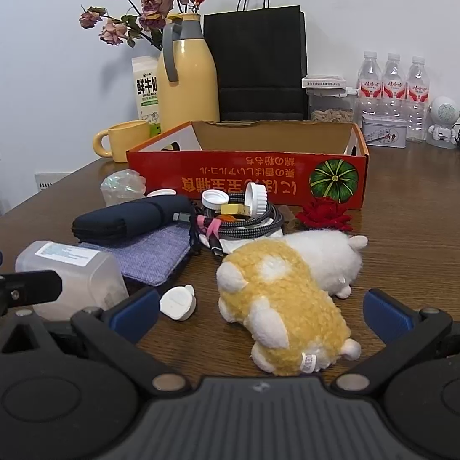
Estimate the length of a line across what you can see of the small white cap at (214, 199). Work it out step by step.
Physical size ≈ 3.0 cm
Edge pixels: (201, 197), (228, 202)
Size in pixels = √((228 − 201)² + (202 − 197)²) = 27 px
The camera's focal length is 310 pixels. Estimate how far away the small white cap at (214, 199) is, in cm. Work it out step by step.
Depth = focal length × physical size ÷ size in pixels = 310 × 3.0 ÷ 27 = 34.4 cm
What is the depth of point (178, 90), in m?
0.604
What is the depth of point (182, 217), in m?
0.312
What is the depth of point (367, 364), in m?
0.063
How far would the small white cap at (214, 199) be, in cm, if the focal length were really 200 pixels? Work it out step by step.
Depth = focal length × physical size ÷ size in pixels = 200 × 3.0 ÷ 27 = 22.2 cm
